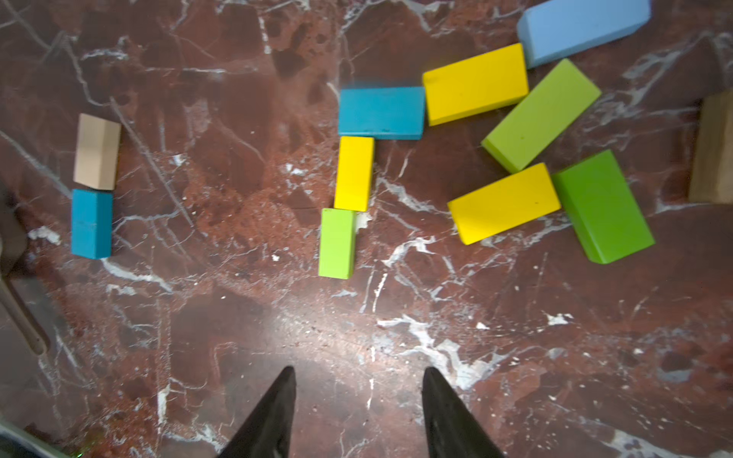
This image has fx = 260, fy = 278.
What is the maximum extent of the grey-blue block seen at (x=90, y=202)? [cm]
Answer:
6.0 cm
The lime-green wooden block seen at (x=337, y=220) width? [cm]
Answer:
2.7 cm
